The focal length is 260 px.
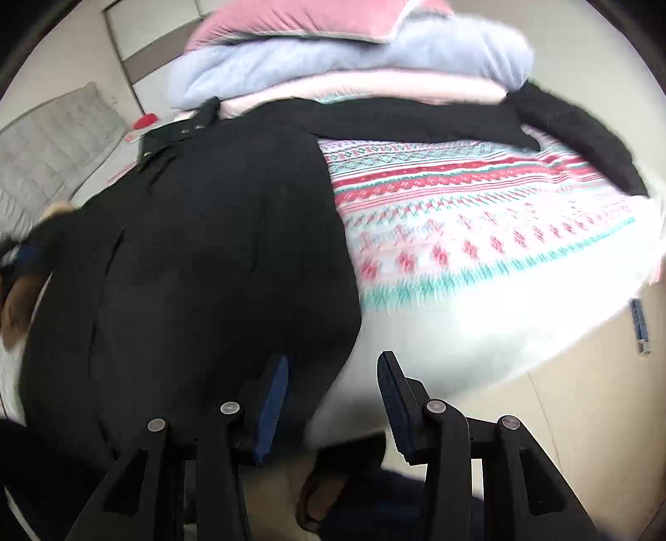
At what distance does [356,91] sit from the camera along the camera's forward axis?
46.6cm

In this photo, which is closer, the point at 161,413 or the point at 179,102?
the point at 161,413

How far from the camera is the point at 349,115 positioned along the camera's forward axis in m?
0.34

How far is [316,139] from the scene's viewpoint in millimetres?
316

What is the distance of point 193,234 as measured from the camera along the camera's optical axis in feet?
0.78

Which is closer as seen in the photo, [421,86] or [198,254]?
[198,254]

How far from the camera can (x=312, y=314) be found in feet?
0.55

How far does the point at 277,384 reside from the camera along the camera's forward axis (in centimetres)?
9.3

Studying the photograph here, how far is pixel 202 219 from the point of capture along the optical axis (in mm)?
247

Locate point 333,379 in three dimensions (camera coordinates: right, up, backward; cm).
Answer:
(0.0, -6.5, -14.6)

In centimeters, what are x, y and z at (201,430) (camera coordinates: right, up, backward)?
(-3.9, -4.6, -5.8)

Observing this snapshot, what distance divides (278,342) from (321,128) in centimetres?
30.2

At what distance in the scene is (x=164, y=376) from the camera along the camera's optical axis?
15.6 cm

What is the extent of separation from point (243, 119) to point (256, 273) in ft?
1.14

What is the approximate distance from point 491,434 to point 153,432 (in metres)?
0.11

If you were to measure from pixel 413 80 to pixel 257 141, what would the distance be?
34.5 cm

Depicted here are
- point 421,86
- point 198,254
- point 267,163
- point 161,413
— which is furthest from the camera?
point 421,86

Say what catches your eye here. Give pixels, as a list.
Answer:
- pale blue duvet (354,61)
